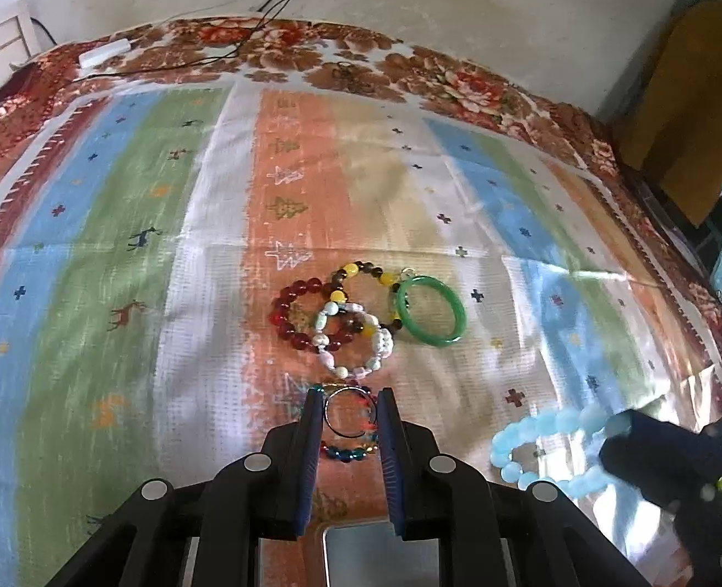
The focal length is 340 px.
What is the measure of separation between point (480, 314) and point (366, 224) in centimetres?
15.3

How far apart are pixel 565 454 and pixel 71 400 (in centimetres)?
41.9

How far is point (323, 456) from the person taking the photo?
0.688 ft

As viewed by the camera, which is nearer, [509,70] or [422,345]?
[422,345]

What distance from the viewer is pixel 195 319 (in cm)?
24.1

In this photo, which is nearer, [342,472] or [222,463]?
[222,463]

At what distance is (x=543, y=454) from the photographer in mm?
243

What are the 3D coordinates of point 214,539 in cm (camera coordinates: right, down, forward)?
(-2.8, 4.7, 4.8)

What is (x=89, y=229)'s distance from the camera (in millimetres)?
258

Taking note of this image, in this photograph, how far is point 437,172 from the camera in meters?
0.482

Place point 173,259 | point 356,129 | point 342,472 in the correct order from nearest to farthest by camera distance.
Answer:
point 342,472 < point 173,259 < point 356,129

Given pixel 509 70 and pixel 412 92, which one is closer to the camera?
pixel 412 92

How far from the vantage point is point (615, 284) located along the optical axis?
0.475m

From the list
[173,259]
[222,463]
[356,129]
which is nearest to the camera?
[222,463]

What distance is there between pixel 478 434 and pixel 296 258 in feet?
0.731

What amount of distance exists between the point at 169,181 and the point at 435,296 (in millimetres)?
319

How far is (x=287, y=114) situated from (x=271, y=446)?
0.520 metres

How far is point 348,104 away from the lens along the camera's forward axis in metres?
0.562

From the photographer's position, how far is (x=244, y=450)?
19.5 cm

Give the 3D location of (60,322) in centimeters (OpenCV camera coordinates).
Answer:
(-24.8, 1.8, 19.7)

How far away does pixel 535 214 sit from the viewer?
505 mm

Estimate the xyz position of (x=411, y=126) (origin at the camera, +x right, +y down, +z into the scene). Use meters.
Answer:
(0.094, -0.311, 0.572)

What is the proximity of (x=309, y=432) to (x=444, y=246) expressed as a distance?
12.56 inches
